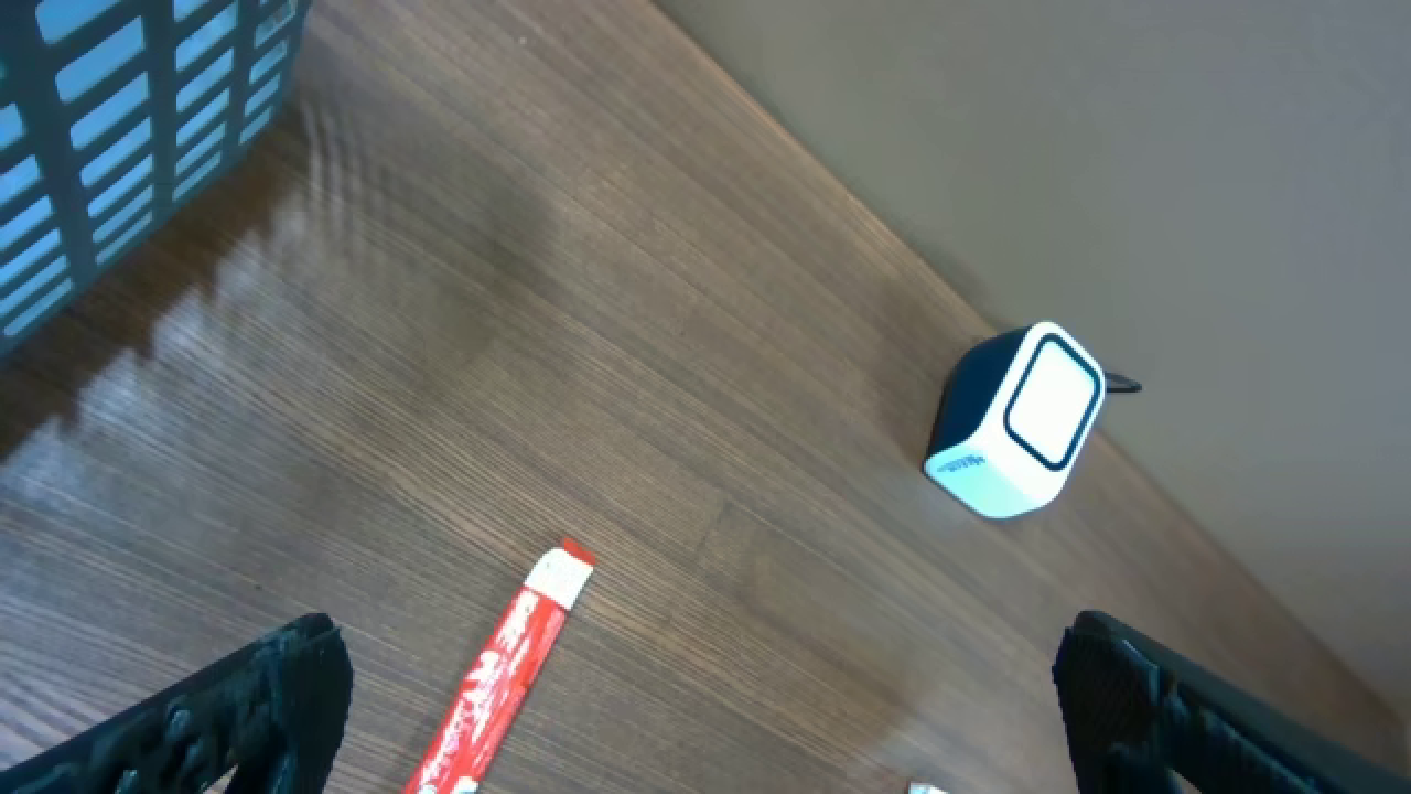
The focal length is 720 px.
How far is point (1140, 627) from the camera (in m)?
0.618
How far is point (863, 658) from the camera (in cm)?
45.1
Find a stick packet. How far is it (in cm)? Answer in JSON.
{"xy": [508, 676], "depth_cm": 33.5}
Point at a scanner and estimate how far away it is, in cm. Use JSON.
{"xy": [1019, 420], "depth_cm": 48.9}
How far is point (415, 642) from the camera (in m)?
0.321
